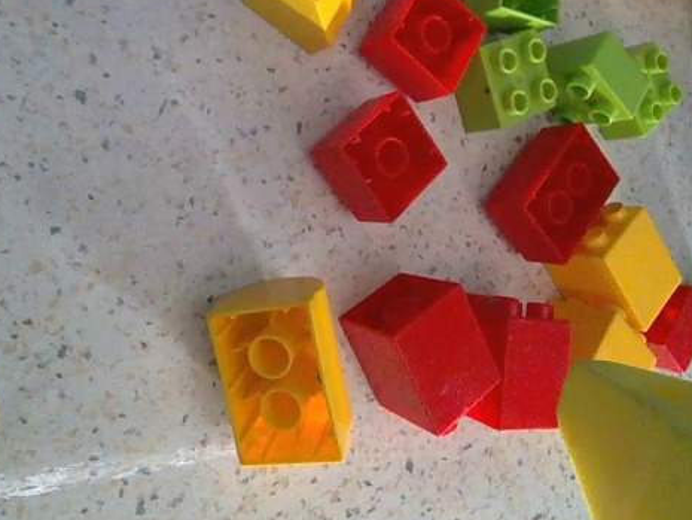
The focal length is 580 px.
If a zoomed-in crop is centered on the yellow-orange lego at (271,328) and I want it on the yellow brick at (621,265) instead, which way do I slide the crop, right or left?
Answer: Right
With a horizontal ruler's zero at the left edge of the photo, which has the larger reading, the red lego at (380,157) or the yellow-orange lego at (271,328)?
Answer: The red lego
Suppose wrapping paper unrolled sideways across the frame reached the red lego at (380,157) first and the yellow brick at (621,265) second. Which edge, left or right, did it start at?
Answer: Left
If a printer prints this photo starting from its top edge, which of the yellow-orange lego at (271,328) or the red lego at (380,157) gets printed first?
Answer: The red lego
